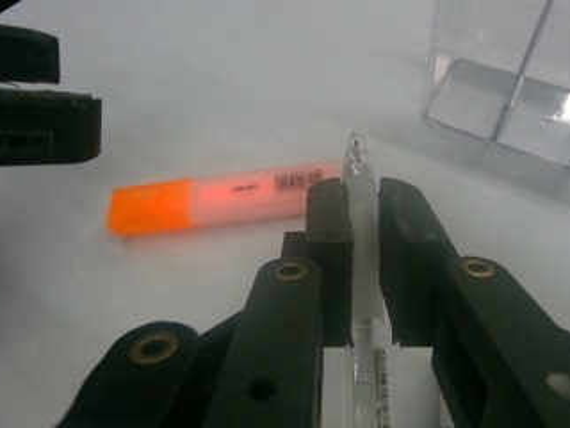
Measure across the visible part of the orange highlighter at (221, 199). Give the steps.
True span ≈ 2.3 cm
Opposite edges: (219, 178), (225, 224)
Span in the image = √((225 - 219)² + (224 - 178)²) = 46 px
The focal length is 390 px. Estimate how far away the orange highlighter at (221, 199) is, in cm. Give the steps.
Distance from the camera = focal length × true span / span in the image = 390 × 2.3 / 46 = 19.5 cm
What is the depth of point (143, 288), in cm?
18.0
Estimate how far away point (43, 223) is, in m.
0.202
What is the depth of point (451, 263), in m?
0.075
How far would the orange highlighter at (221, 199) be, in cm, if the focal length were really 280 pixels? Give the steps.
Distance from the camera = focal length × true span / span in the image = 280 × 2.3 / 46 = 14.0 cm
